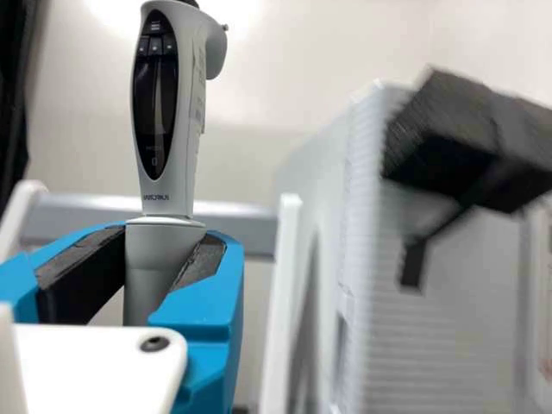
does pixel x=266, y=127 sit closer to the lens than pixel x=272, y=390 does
Nope.
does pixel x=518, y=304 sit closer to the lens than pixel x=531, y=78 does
Yep.
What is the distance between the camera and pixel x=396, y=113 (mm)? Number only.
257
